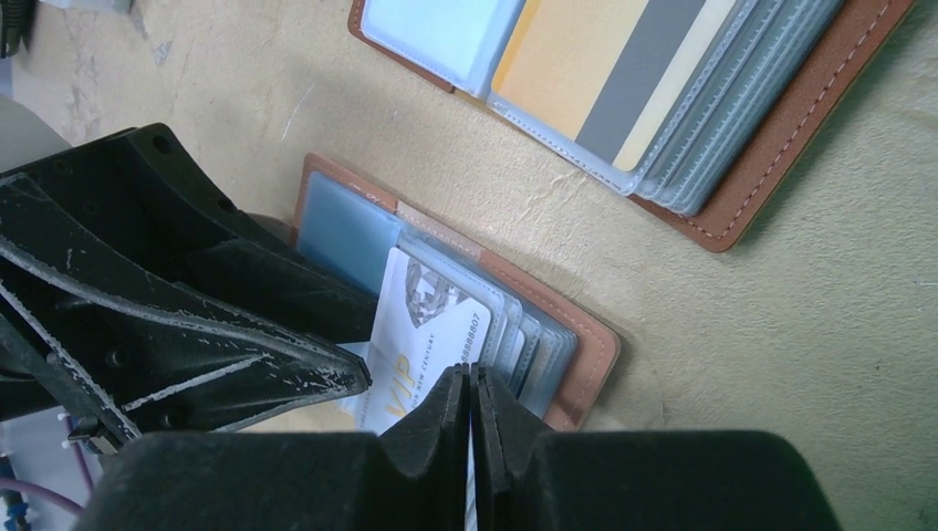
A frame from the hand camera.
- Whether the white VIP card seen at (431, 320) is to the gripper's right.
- No
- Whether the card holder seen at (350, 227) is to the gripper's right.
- No
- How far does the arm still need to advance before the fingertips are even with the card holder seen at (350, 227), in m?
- 0.067m
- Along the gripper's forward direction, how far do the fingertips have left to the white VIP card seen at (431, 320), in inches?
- 0.8in
